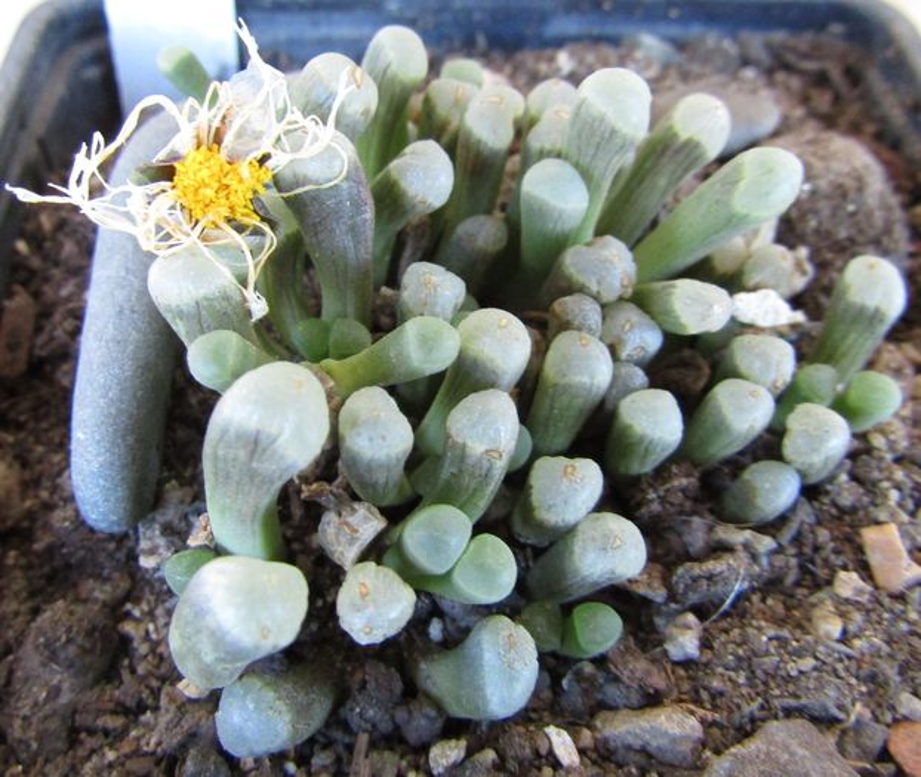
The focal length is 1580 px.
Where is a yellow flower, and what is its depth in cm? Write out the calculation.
Pixel: (208, 169)
Opposite edges: (24, 202), (353, 86)
Size in pixels = sqrt((353 - 24)**2 + (202 - 86)**2) = 349 px
Physical size ~ 2.9 cm
Distance from the camera = focal length * physical size / size in pixels = 1580 * 2.9 / 349 = 13.1 cm
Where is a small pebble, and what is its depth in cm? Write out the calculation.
Pixel: (782, 754)
Opposite edges: (711, 761), (837, 752)
Size in pixels = sqrt((837 - 711)**2 + (761 - 752)**2) = 126 px
Physical size ~ 1.1 cm
Distance from the camera = focal length * physical size / size in pixels = 1580 * 1.1 / 126 = 13.8 cm
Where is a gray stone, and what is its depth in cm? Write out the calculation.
Pixel: (122, 372)
Opposite edges: (110, 529), (142, 126)
Size in pixels = sqrt((142 - 110)**2 + (529 - 126)**2) = 404 px
Physical size ~ 3.9 cm
Distance from the camera = focal length * physical size / size in pixels = 1580 * 3.9 / 404 = 15.3 cm
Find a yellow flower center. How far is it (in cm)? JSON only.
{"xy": [218, 187], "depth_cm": 13.2}
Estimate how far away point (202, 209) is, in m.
0.131
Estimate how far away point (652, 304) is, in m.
0.150
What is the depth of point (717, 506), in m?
0.156
